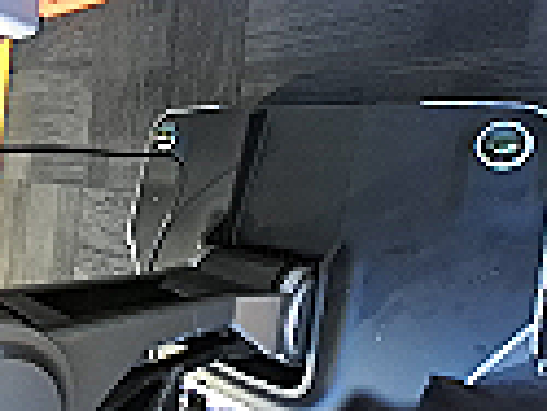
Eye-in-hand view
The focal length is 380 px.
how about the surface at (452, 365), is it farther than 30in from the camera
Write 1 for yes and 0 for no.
0
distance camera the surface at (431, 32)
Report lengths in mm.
Depth: 774mm.
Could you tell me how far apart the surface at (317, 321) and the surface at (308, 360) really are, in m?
Roughly 0.054m.
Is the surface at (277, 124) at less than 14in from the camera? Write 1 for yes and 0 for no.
0
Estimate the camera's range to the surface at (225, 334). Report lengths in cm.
The surface at (225, 334) sits about 42.9cm away.
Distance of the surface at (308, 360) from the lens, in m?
Maybe 0.498m.
